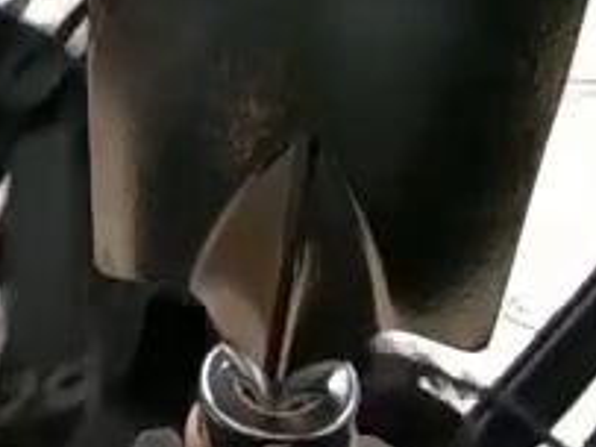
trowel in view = Yep.
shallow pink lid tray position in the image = Not found.
